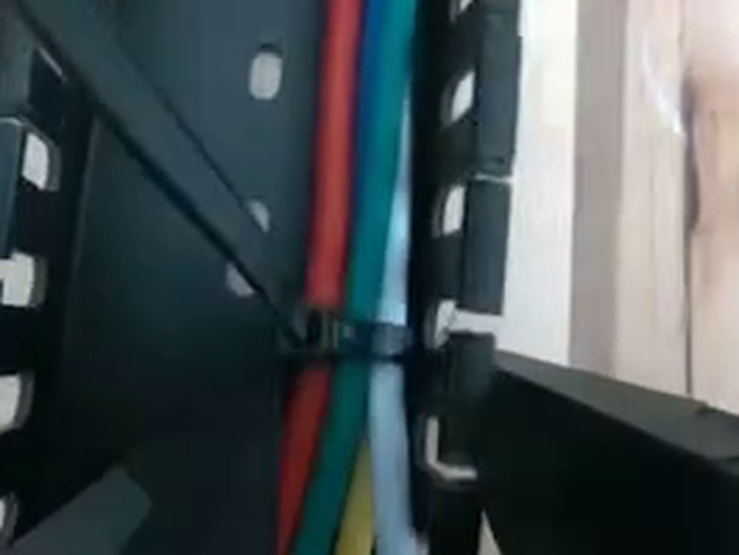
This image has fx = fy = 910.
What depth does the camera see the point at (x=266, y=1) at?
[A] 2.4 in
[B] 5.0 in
B

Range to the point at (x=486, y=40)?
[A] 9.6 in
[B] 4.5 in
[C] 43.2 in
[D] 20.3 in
B

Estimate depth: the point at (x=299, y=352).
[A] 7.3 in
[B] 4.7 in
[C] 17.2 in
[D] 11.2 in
B

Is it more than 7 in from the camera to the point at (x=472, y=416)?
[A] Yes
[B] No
B

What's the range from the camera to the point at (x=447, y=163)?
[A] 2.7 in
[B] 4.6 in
B

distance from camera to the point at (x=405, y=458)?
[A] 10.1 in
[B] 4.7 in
B

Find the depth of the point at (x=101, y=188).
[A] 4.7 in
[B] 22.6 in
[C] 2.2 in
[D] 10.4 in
A

